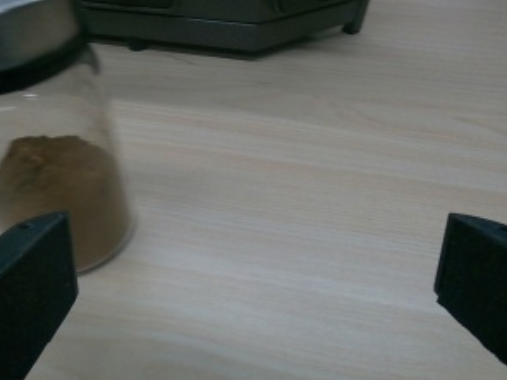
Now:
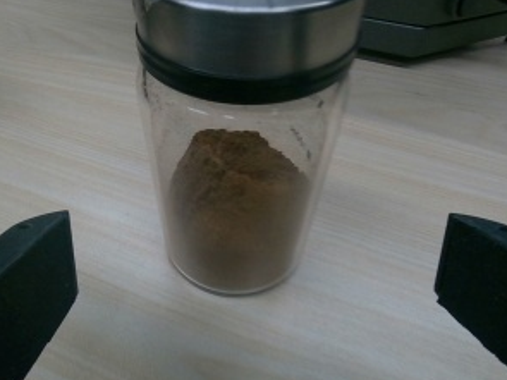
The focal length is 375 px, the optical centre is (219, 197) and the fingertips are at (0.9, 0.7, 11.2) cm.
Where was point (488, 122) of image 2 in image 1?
[316, 101]
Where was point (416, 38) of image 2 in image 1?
[252, 34]
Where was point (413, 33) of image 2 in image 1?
[248, 29]
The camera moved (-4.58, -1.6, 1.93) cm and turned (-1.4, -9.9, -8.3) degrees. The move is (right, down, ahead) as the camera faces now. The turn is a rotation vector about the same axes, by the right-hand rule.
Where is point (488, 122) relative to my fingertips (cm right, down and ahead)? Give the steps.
Same point in image 1: (316, 101)
Lens distortion: small
Corrected for the turn = (316, 101) rotated by (1.4, 9.9, 8.3) degrees = (405, 105)
Shift in x = 405 − 488 = -83 px
Pixels from centre = 405 − 219 = 186 px
Depth = (focal length × move right − pixels from centre × move ahead) ÷ shift = (375 × (-4.58) − 186 × 1.93) ÷ (-83) = (-1717.5 − 358.98) ÷ (-83) = -2076.48 ÷ (-83) = 25.0 cm
Right of the camera ≈ 18.2 cm
Down from the camera ≈ -5.0 cm
Offset = (right, down, depth) − fingertips = (18.2, -5.0, 25.0) − (0.9, 0.7, 11.2) = (17.3, -5.7, 13.8) cm
Between the fingers? no
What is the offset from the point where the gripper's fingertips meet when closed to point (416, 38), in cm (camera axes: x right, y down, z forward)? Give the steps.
Same point in image 1: (252, 34)
Lens distortion: small
Corrected for the turn = (252, 34) rotated by (1.4, 9.9, 8.3) degrees = (345, 28)
Shift in x = 345 − 416 = -71 px
Pixels from centre = 345 − 219 = 126 px
Depth = (focal length × move right − pixels from centre × move ahead) ÷ shift = (375 × (-4.58) − 126 × 1.93) ÷ (-71) = (-1717.5 − 243.18) ÷ (-71) = -1960.68 ÷ (-71) = 27.6 cm
Right of the camera ≈ 14.7 cm
Down from the camera ≈ -11.8 cm
Offset = (right, down, depth) − fingertips = (14.7, -11.8, 27.6) − (0.9, 0.7, 11.2) = (13.8, -12.5, 16.4) cm
Between the fingers? no
